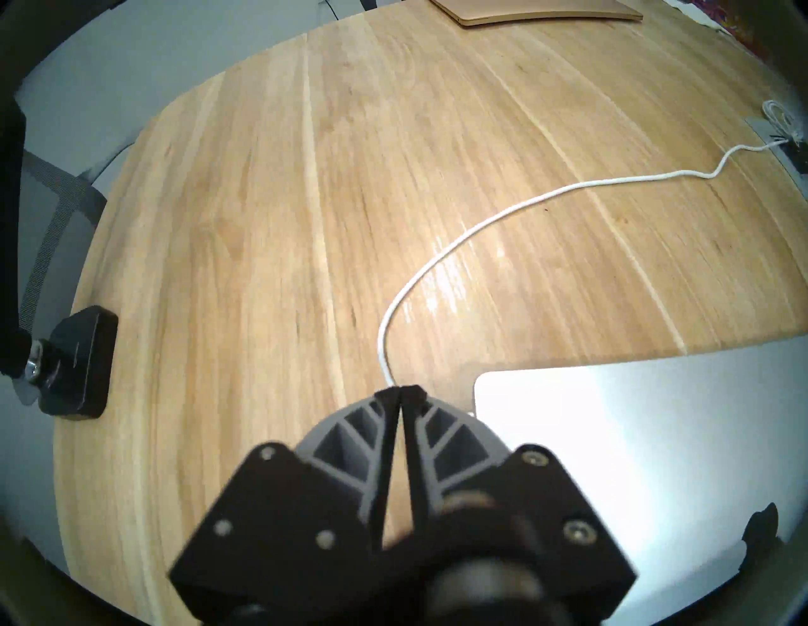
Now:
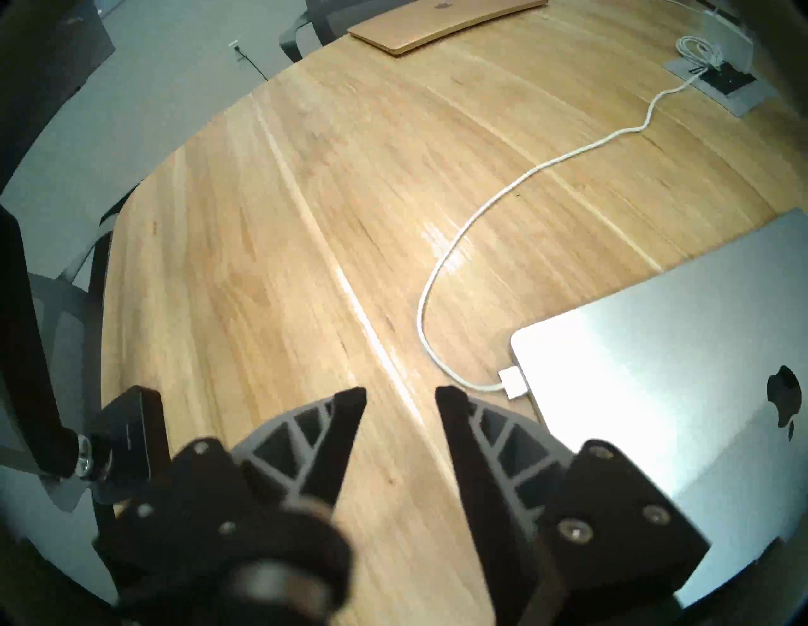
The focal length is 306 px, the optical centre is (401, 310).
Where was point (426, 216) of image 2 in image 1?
[435, 206]
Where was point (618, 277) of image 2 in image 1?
[632, 342]
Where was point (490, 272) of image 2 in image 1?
[484, 292]
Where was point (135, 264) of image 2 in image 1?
[139, 183]
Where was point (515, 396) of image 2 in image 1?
hidden
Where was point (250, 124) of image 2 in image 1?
[292, 65]
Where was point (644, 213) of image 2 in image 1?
[685, 273]
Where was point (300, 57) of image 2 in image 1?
[372, 8]
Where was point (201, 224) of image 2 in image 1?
[209, 157]
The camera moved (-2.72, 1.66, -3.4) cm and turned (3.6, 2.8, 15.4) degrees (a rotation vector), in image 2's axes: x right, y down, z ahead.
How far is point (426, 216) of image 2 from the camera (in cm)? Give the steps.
In image 1: (435, 206)
Lens distortion: small
Without the rotation = (435, 206) rotated by (-3.6, -2.8, -15.4) degrees = (394, 224)
Parallax in x = 394 − 426 = -32 px
Pixels from centre = 394 − 401 = -7 px
Depth = (focal length × move right − pixels from centre × move ahead) ÷ parallax = (306 × (-2.72) − (-7) × (-3.4)) ÷ (-32) = (-832.32 − 23.8) ÷ (-32) = -856.12 ÷ (-32) = 26.8 cm
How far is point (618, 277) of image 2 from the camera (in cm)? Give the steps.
In image 1: (632, 342)
Lens distortion: too large to triangulate
Depth by eye ≈ 20.0 cm
